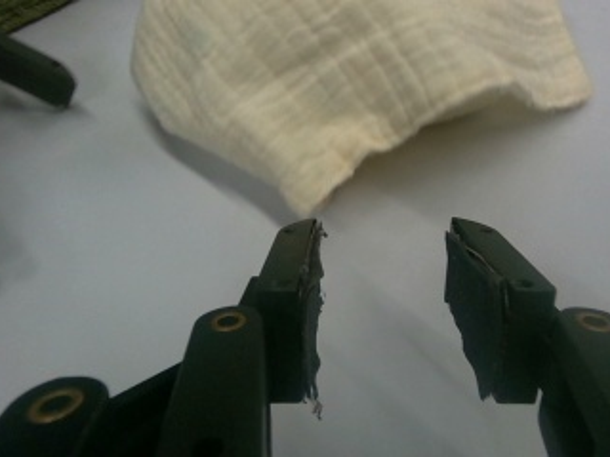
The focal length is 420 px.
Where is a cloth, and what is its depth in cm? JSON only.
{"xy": [355, 86], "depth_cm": 14.8}
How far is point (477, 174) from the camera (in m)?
0.17
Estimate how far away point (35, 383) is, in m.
0.14
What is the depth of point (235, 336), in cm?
6.6
